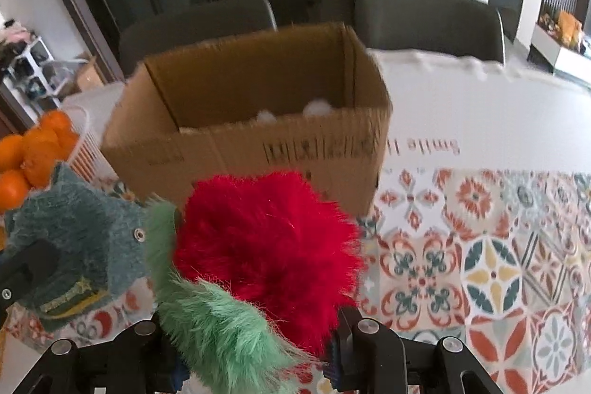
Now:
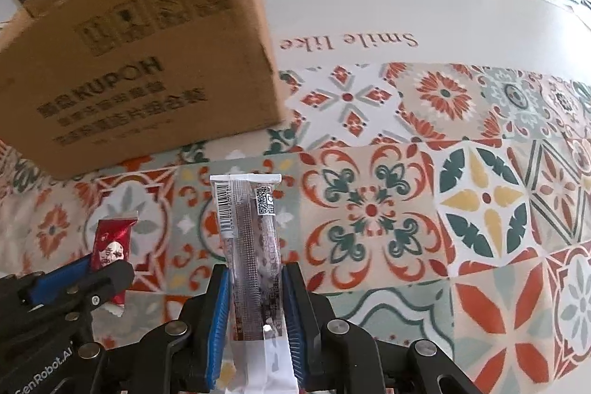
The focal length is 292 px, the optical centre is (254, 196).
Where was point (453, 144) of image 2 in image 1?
[476, 237]
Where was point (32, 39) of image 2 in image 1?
[219, 138]
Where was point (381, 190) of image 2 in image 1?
[428, 268]
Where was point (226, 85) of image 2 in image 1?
[346, 193]
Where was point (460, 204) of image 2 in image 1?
[476, 279]
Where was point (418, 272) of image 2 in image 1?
[447, 322]
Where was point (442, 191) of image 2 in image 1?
[466, 270]
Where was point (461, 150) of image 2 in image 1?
[481, 242]
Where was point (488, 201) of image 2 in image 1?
[494, 277]
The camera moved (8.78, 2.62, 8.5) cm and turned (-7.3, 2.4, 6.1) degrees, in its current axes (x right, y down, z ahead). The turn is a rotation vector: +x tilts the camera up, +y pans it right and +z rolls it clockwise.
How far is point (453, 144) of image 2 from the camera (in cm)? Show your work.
Same point in image 1: (476, 237)
Lens distortion: too large to triangulate
Estimated depth ~ 18.2 cm
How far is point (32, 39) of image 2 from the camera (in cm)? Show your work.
Same point in image 1: (219, 138)
Lens distortion: too large to triangulate
Estimated depth ~ 11.2 cm
